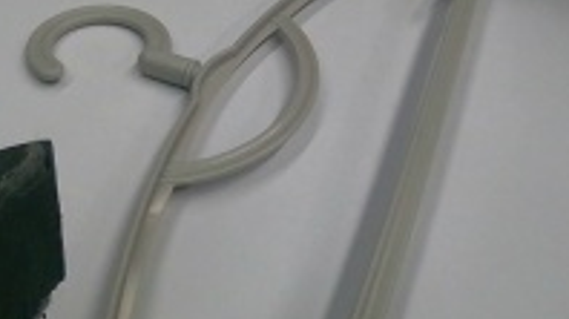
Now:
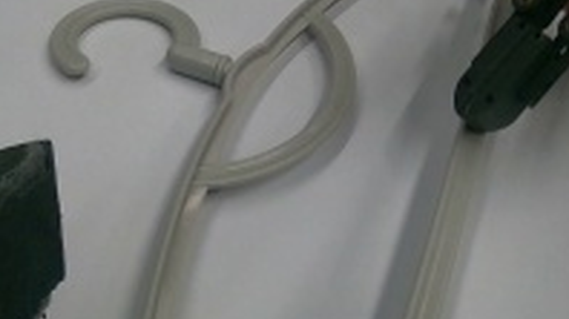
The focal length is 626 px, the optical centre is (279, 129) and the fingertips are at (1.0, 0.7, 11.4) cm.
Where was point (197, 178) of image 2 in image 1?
[163, 176]
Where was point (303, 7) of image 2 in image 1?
[271, 12]
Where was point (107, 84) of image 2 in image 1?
[81, 89]
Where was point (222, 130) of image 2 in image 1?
[189, 131]
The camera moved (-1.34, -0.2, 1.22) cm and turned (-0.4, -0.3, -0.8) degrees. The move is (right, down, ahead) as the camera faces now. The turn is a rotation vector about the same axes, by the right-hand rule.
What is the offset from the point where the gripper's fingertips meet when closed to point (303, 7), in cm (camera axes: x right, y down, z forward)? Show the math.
Same point in image 1: (271, 12)
Lens distortion: small
Without the rotation = (271, 12) rotated by (0.4, 0.3, 0.8) degrees = (276, 7)
Shift in x = 276 - 303 = -27 px
Pixels from centre = 276 - 279 = -3 px
Depth = (focal length * move right - pixels from centre * move ahead) / shift = (626 * (-1.34) - (-3) * 1.22) / (-27) = (-838.84 - (-3.66)) / (-27) = -835.18 / (-27) = 30.9 cm
Right of the camera = (x - centre x) * depth / focal length = (303 - 279) * 30.9 / 626 = 1.2 cm
Down from the camera = (y - centre y) * depth / focal length = (7 - 129) * 30.9 / 626 = -6.0 cm
Offset = (right, down, depth) - fingertips = (1.2, -6.0, 30.9) - (1.0, 0.7, 11.4) = (0.2, -6.7, 19.5) cm
Between the fingers? no
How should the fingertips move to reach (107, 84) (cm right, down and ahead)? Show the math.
Same point in image 1: (81, 89)
Lens distortion: small
Without the rotation = (81, 89) rotated by (0.4, 0.3, 0.8) degrees = (85, 82)
Shift in x = 85 - 107 = -22 px
Pixels from centre = 85 - 279 = -194 px
Depth = (focal length * move right - pixels from centre * move ahead) / shift = (626 * (-1.34) - (-194) * 1.22) / (-22) = (-838.84 - (-236.68)) / (-22) = -602.16 / (-22) = 27.4 cm
Right of the camera = (x - centre x) * depth / focal length = (107 - 279) * 27.4 / 626 = -7.5 cm
Down from the camera = (y - centre y) * depth / focal length = (84 - 129) * 27.4 / 626 = -2.0 cm
Offset = (right, down, depth) - fingertips = (-7.5, -2.0, 27.4) - (1.0, 0.7, 11.4) = (-8.5, -2.7, 16.0) cm
Between the fingers? no
